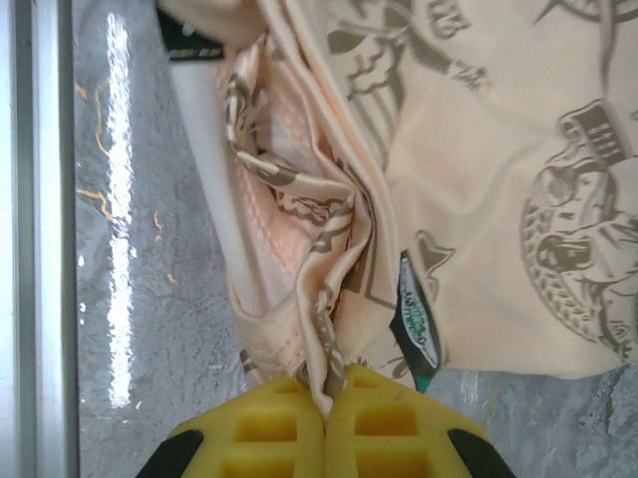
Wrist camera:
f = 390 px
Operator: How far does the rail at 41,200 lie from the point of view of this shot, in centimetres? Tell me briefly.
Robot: From the lens, the rail at 41,200 is about 16.5 cm away.
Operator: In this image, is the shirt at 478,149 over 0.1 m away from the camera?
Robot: Yes
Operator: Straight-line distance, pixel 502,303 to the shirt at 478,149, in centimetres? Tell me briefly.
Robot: The straight-line distance between pixel 502,303 and the shirt at 478,149 is 7.0 cm.
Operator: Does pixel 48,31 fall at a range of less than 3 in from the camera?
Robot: No
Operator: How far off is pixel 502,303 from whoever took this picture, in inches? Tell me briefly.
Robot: The estimated depth of pixel 502,303 from the camera is 6.9 in.
